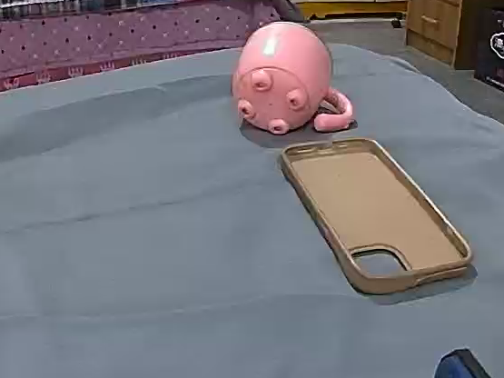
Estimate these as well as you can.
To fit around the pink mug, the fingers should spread 8.0 centimetres.
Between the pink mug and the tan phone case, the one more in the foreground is the tan phone case.
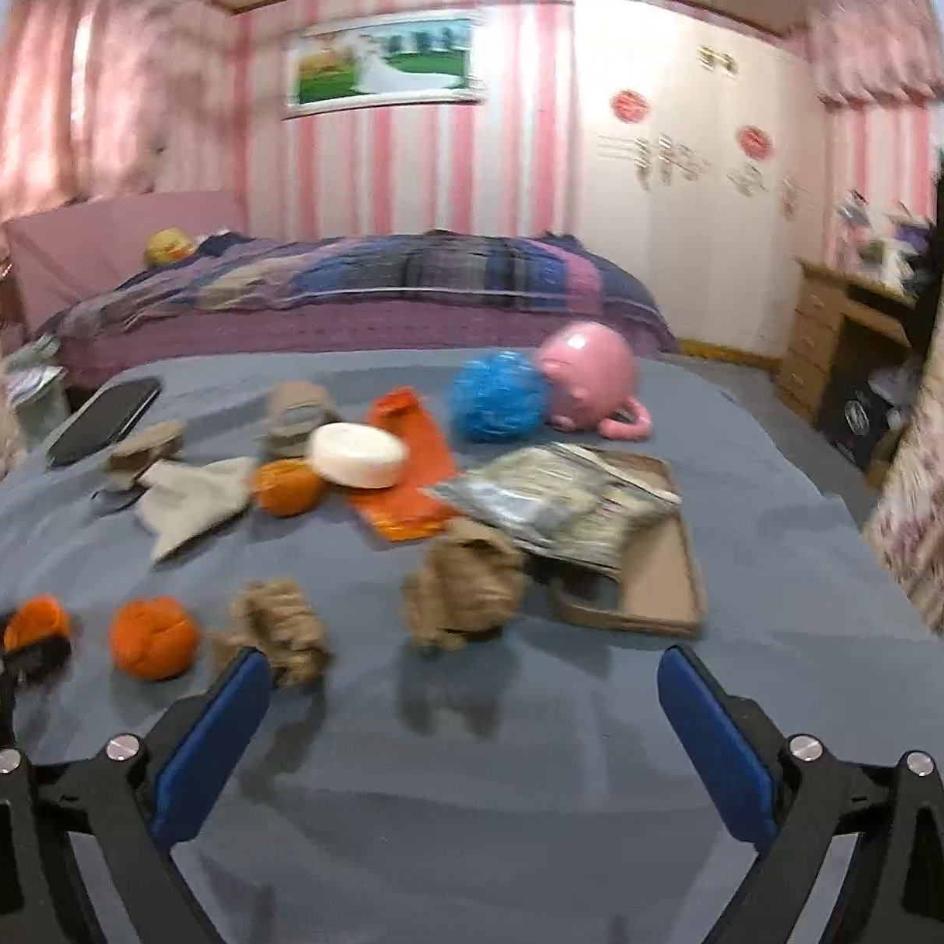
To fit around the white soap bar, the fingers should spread 5.9 centimetres.
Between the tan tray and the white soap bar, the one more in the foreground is the tan tray.
